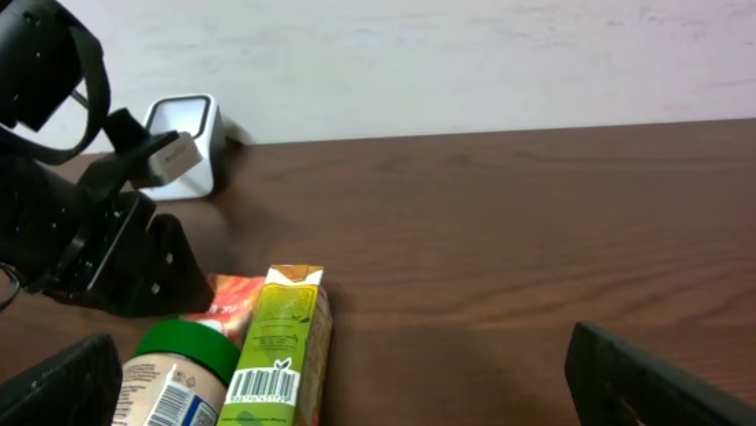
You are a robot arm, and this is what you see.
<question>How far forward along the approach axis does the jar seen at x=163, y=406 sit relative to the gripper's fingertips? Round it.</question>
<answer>8 centimeters</answer>
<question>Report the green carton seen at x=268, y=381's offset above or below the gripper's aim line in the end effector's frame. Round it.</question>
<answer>Down by 10 centimeters</answer>
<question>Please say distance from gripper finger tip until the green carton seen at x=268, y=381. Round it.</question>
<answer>14 centimeters</answer>
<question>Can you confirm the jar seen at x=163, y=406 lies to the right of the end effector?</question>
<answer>No</answer>
